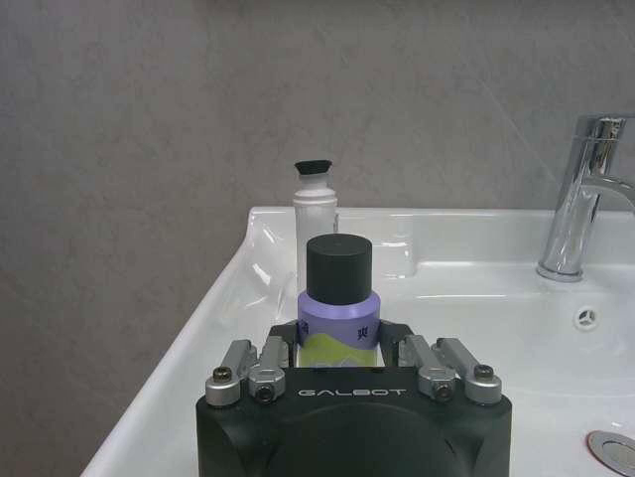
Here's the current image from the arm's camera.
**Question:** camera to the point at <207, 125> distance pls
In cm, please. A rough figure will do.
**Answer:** 50 centimetres

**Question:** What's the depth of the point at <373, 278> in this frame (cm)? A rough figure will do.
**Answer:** 47 centimetres

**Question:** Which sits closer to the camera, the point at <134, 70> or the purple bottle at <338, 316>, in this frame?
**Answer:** The purple bottle at <338, 316>

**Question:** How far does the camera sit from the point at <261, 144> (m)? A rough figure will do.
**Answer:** 0.51 metres

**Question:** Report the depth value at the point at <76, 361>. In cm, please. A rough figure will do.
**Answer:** 61 centimetres

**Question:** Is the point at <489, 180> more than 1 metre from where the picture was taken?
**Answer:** No

